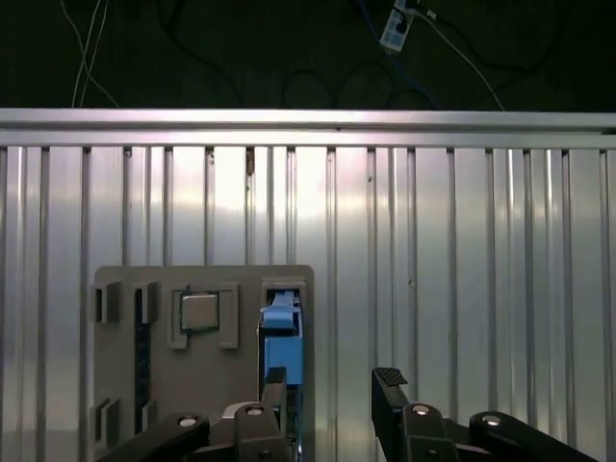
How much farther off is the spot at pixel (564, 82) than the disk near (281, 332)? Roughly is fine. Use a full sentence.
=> The additional distance from the camera to the spot at pixel (564, 82), beyond the disk near (281, 332), is 104 cm.
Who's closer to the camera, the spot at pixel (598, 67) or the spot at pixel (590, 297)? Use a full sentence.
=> The nearer to the camera, of the spot at pixel (598, 67) and the spot at pixel (590, 297), is the spot at pixel (590, 297).
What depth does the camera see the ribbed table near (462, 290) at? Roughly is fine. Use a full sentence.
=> The range from the camera to the ribbed table near (462, 290) is 38 cm.
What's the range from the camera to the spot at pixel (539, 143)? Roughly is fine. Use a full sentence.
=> The range from the camera to the spot at pixel (539, 143) is 38 cm.
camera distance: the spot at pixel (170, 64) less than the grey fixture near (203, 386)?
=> nope
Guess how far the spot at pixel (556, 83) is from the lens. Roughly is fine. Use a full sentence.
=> Along the camera's viewing axis, the spot at pixel (556, 83) is 126 cm out.
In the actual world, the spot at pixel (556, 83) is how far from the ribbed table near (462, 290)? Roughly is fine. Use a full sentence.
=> Measured in 3D, the distance from the spot at pixel (556, 83) to the ribbed table near (462, 290) is 125 cm.
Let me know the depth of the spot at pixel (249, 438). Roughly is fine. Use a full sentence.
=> Measured from the camera, the spot at pixel (249, 438) is 10 cm away.
